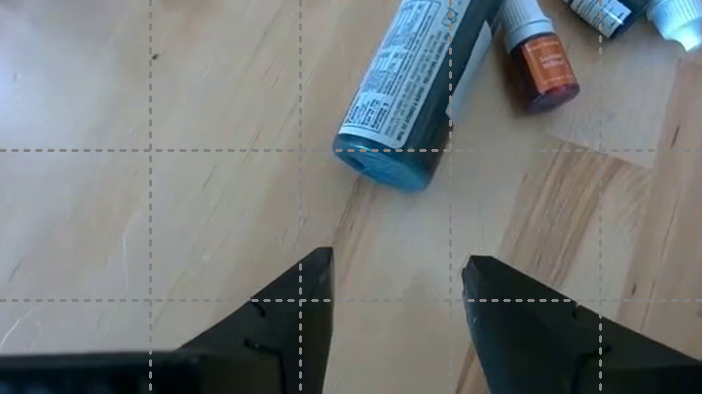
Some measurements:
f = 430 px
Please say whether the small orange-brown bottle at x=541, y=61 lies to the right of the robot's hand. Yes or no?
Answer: Yes.
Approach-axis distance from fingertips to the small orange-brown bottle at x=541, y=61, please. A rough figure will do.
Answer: 70 millimetres.
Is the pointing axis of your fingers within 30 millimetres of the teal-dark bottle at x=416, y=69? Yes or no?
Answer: No.
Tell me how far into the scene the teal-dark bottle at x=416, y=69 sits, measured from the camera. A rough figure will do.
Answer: 141 millimetres.
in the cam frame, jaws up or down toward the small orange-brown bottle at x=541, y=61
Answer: Up.
